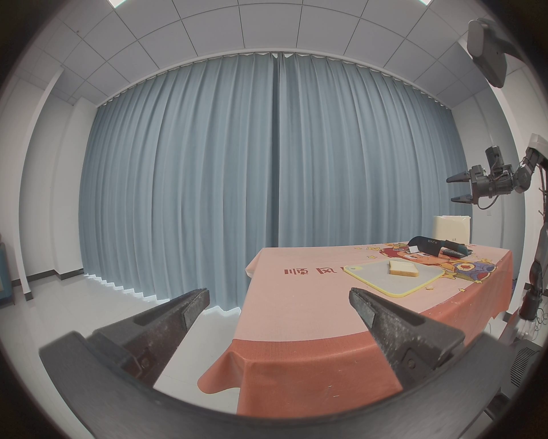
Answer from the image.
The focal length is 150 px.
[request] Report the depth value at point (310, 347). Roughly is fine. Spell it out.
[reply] Fourteen centimetres.
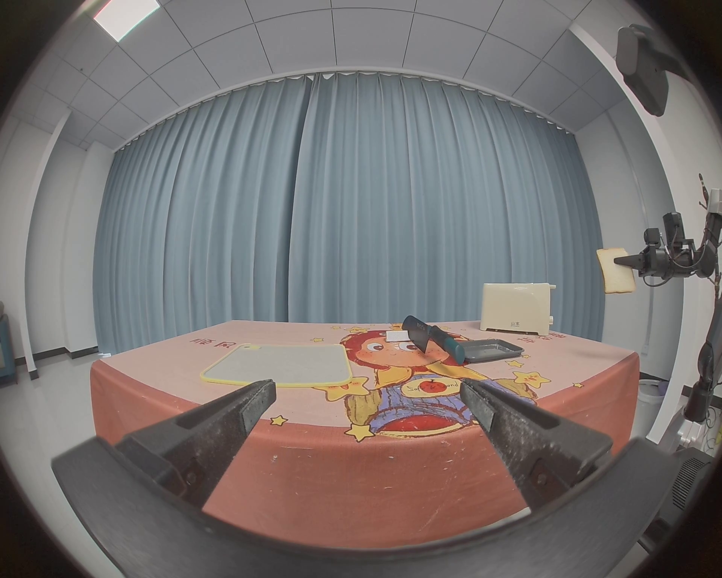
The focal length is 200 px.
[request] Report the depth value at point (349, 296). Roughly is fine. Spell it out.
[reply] One hundred twenty-five centimetres.
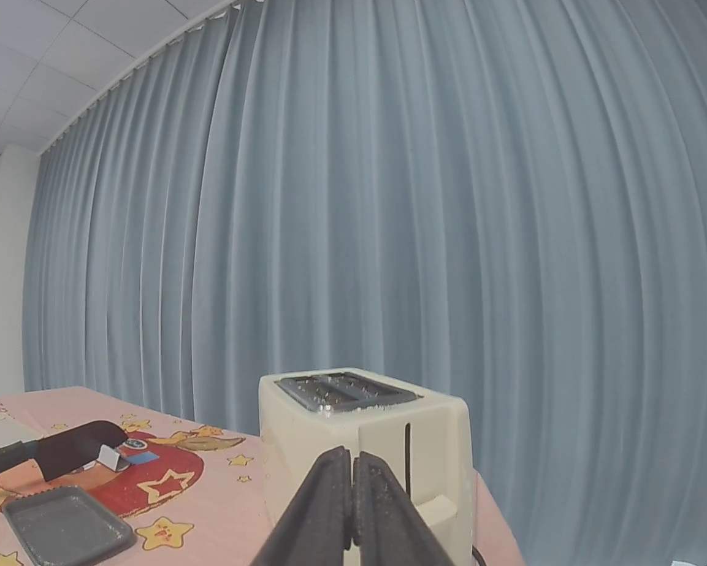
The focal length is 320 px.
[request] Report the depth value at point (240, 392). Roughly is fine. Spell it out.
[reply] One hundred seventeen centimetres.
